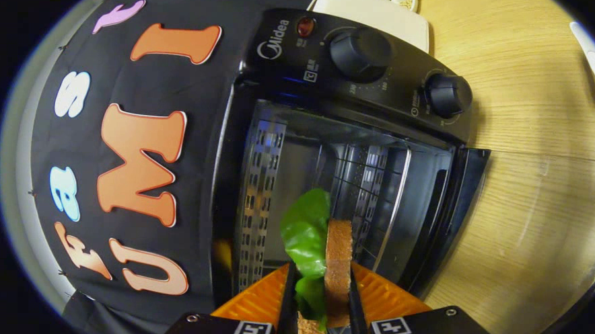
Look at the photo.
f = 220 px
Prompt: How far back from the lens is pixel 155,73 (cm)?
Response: 47.7 centimetres

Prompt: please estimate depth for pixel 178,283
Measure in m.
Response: 0.583 metres

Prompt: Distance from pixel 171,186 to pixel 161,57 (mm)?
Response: 432 millimetres

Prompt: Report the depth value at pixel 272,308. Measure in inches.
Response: 3.2 inches

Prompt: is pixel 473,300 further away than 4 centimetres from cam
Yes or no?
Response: yes

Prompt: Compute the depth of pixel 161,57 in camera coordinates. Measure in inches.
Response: 18.5 inches

